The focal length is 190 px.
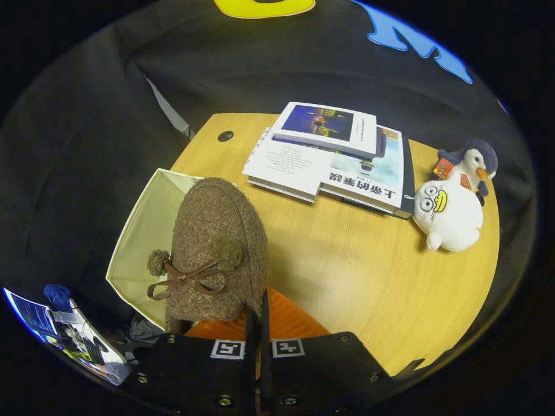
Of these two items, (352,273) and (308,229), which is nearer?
(352,273)

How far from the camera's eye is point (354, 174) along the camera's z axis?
1.136 ft

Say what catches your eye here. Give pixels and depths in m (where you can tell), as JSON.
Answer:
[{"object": "brown fuzzy shoe", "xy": [217, 249], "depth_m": 0.109}, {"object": "penguin", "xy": [470, 164]}, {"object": "cream fabric storage box", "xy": [143, 242], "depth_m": 0.318}, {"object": "white duck", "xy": [447, 216]}, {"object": "wooden table", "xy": [357, 271], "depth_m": 0.330}]

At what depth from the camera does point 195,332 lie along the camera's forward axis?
7.2 cm

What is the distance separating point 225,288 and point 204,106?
0.853 meters

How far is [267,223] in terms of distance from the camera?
16.05 inches

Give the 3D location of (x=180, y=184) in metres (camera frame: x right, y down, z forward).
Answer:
(-0.194, -0.056, 0.343)

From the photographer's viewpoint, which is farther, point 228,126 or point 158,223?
point 228,126

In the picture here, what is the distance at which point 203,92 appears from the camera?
1.948 ft

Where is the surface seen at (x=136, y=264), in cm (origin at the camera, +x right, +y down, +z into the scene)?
(-29.3, 13.4, 29.9)

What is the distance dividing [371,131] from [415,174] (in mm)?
191

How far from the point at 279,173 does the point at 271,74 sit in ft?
1.377

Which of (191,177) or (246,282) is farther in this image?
(191,177)

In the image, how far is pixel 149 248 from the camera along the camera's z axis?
0.337 metres

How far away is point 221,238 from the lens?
11.3 centimetres

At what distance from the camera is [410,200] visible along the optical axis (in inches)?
13.08

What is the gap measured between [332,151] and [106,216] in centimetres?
92.1

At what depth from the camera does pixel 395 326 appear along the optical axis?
254 mm
